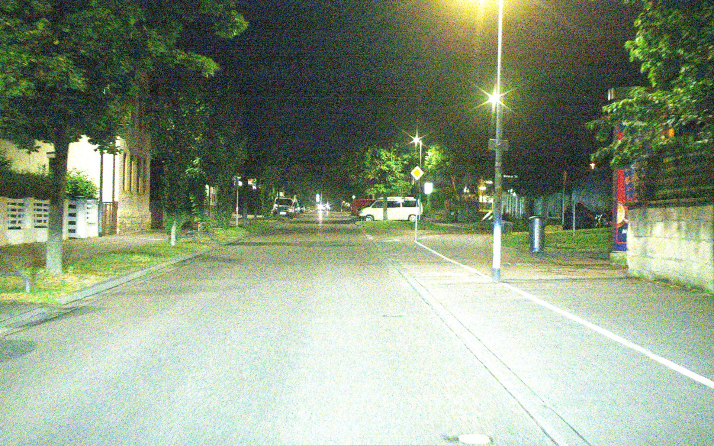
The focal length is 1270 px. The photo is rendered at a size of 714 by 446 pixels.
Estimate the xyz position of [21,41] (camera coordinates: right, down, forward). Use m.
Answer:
(-5.15, -2.72, 19.72)

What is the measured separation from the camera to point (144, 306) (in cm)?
1930

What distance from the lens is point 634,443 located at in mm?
8156

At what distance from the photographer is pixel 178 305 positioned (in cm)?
1937

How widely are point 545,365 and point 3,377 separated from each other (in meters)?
4.90

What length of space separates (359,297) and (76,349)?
27.0 feet

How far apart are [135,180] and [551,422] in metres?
48.0

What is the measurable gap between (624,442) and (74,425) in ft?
12.3

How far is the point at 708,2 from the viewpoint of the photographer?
20729 mm

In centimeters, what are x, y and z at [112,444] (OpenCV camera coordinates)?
(-155, 144, 817)

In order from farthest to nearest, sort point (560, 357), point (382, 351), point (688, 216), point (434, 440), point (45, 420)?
point (688, 216)
point (382, 351)
point (560, 357)
point (45, 420)
point (434, 440)

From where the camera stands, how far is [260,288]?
23233 mm

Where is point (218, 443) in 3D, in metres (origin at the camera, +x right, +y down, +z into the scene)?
(-0.88, 1.45, 8.25)

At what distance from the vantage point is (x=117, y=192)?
2107 inches

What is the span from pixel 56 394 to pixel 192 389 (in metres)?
1.12

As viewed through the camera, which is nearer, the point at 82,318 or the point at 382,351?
the point at 382,351

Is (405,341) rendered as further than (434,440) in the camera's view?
Yes

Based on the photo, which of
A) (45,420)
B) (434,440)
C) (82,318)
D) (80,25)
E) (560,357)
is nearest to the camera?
(434,440)

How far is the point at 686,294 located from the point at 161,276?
38.0 feet

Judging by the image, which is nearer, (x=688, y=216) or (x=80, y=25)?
(x=80, y=25)

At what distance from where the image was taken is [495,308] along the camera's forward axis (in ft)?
59.8

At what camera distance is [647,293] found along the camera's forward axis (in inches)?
818

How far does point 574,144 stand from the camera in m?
73.9
